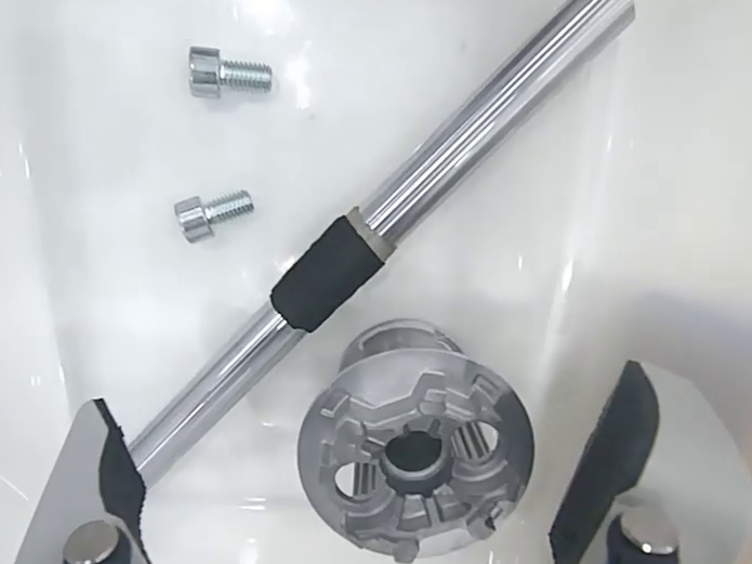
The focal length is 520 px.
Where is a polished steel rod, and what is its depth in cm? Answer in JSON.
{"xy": [597, 12], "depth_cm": 14.5}
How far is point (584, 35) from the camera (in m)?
0.147
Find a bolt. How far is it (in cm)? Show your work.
Position in the image: (198, 214)
Endpoints: (180, 225), (250, 194)
Apparent span = sqrt((250 - 180)^2 + (225 - 194)^2) = 77 px
True span: about 2.5 cm
Distance = focal length * true span / apparent span = 520 * 2.5 / 77 = 16.9 cm
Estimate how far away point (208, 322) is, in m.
0.177
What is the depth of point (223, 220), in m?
0.165
